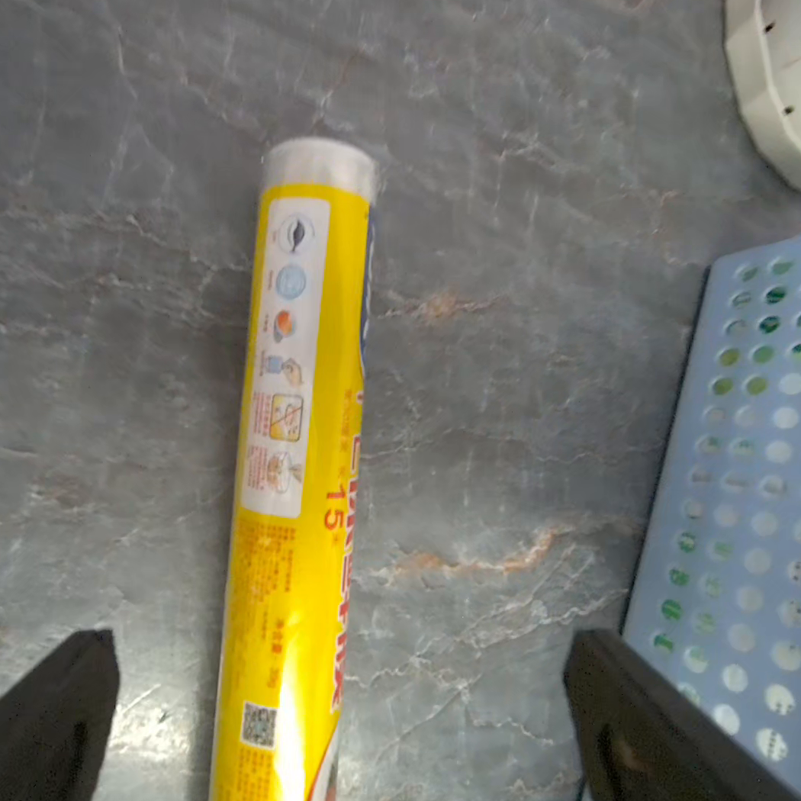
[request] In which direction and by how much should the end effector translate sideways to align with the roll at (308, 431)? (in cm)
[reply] left by 0.6
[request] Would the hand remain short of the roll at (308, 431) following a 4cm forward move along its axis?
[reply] Yes.
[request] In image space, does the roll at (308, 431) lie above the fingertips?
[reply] Yes.
